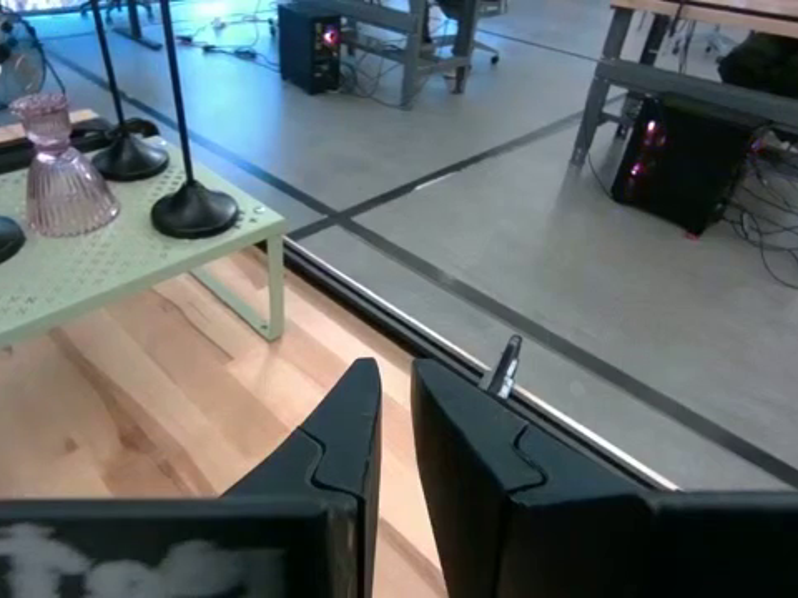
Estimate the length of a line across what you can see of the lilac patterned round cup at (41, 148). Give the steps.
Physical size ≈ 9.9 cm
Edges: (18, 101), (83, 233)
Size in pixels = √((83 − 18)² + (233 − 101)²) = 147 px
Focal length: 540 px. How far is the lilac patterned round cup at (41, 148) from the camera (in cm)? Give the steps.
Distance from the camera = focal length × physical size ÷ size in pixels = 540 × 9.9 ÷ 147 = 36.4 cm
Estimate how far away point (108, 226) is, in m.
0.414
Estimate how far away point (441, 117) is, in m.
3.345
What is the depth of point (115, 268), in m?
0.372
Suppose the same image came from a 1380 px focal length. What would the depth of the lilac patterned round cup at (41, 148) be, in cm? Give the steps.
Distance from the camera = focal length × physical size ÷ size in pixels = 1380 × 9.9 ÷ 147 = 92.9 cm
